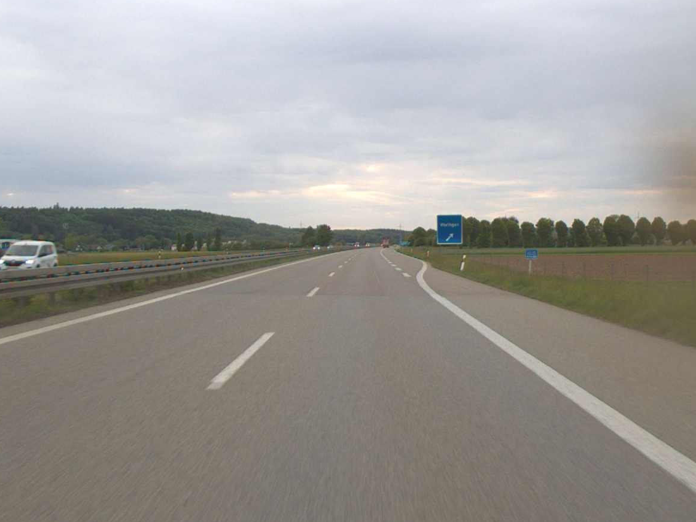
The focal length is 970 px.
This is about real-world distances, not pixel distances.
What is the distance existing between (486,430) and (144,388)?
397cm

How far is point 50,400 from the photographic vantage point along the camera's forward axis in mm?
9619

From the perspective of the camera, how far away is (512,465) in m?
6.72

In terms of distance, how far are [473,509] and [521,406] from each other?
3650mm

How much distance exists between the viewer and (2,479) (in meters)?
6.28

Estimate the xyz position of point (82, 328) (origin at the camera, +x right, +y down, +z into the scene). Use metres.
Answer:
(-4.70, 1.14, 17.37)

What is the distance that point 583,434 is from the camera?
25.8 feet

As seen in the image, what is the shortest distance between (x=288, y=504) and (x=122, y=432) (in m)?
2.59

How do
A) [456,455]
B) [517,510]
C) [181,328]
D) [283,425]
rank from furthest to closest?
[181,328] > [283,425] > [456,455] > [517,510]

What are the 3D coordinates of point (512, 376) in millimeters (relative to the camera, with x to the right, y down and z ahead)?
(1939, 1296, 11329)

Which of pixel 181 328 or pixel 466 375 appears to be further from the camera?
pixel 181 328

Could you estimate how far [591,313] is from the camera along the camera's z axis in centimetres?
2196

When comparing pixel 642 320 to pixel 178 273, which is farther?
pixel 178 273

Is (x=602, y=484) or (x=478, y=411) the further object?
(x=478, y=411)

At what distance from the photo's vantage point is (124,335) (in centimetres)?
1595

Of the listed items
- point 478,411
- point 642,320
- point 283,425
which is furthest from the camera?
point 642,320

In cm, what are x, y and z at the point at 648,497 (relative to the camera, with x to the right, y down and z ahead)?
(183, 138, 586)

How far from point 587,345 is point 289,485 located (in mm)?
9532

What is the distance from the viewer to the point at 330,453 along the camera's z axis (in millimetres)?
7200

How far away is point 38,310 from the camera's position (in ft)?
66.0

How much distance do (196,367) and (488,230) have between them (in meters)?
29.0

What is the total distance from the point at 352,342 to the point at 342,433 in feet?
24.2

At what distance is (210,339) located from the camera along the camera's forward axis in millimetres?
15355
